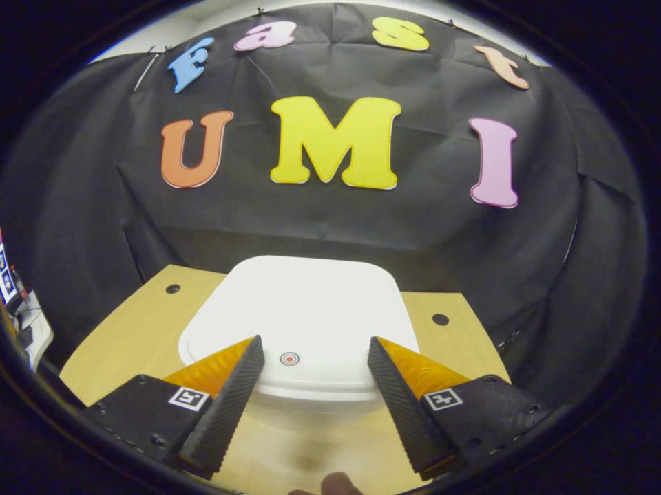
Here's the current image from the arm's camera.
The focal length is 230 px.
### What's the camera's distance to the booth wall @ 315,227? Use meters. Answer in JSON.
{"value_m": 0.604}

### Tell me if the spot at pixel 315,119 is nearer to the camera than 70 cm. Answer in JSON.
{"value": true}

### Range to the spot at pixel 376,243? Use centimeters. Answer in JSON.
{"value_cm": 59.6}

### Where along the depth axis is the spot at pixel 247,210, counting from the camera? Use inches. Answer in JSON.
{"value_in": 23.7}

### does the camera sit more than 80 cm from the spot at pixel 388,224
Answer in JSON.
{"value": false}

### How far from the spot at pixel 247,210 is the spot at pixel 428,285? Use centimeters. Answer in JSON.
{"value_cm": 62.6}

